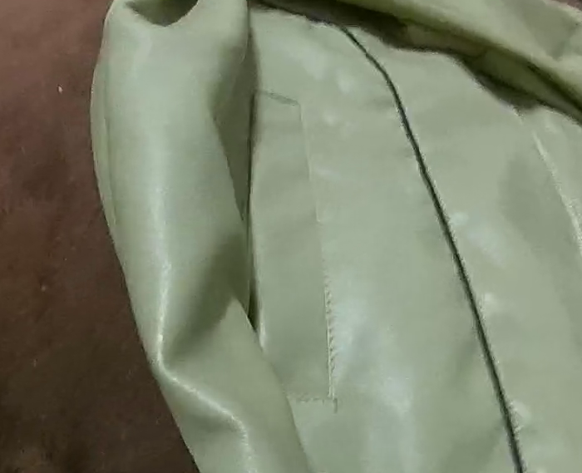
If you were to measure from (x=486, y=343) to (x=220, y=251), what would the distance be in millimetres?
92

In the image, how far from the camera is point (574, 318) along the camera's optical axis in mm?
178

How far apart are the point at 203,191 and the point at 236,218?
12 mm

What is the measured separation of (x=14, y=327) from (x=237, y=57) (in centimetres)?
12.4

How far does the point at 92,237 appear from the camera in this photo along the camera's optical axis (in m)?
0.15

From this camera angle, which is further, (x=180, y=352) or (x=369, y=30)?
(x=369, y=30)

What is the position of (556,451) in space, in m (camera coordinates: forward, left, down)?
(0.136, -0.085, 0.063)

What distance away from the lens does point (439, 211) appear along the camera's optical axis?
19.0cm

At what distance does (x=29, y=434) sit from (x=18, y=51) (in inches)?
6.54

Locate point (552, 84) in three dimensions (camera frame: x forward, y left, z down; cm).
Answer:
(28.0, -15.7, -10.3)

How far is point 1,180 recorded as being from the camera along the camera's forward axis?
0.16 metres

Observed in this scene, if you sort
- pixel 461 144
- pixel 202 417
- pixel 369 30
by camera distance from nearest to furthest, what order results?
pixel 202 417 → pixel 461 144 → pixel 369 30

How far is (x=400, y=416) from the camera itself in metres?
0.13

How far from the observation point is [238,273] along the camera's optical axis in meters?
0.13

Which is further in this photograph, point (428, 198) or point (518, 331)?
point (428, 198)

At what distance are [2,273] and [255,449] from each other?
0.318 feet

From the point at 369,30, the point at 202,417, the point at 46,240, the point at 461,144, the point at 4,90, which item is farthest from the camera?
the point at 369,30

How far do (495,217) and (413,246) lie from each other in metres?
0.05

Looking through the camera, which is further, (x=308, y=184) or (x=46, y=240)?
(x=308, y=184)

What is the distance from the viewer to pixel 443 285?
16.7 cm

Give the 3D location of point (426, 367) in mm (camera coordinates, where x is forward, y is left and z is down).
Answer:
(145, -41, 37)

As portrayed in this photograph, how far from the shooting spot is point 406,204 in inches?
7.35

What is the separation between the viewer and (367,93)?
0.738 feet
